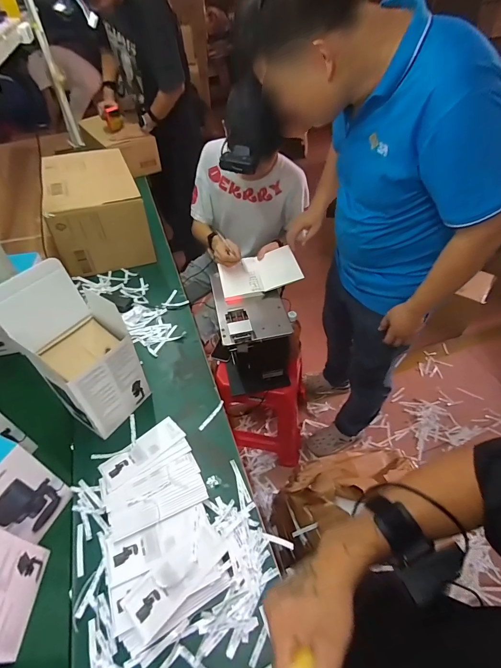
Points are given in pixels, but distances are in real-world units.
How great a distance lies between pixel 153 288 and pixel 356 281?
671mm

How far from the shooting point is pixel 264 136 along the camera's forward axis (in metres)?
0.91

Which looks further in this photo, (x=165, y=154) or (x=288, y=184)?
(x=165, y=154)

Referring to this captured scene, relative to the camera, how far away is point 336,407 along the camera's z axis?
172.7 centimetres

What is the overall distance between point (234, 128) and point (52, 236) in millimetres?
662

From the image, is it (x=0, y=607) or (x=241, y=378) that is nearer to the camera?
(x=0, y=607)

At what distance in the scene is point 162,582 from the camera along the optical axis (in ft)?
1.87

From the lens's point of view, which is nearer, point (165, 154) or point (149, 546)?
point (149, 546)

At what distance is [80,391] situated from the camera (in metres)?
0.64

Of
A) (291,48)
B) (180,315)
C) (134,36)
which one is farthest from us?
(134,36)

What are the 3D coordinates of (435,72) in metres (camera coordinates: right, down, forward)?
(0.301, -0.426, 0.547)

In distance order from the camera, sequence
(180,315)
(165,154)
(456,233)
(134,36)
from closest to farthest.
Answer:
(456,233)
(180,315)
(134,36)
(165,154)

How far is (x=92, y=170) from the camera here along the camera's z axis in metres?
1.23

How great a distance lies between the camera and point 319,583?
0.33 metres

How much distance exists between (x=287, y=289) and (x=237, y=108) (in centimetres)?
86.7

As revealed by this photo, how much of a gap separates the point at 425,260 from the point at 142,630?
36.09 inches

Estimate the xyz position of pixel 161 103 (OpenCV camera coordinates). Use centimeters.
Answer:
(-42.1, -108.6, 158.4)

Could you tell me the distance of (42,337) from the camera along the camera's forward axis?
0.66m

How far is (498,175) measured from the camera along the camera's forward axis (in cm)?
59.6

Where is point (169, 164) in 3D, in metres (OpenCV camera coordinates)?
(-0.541, -1.132, 2.237)

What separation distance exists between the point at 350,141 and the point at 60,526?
1.02 m

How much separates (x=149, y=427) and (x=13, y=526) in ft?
0.99

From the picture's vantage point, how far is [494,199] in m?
0.63
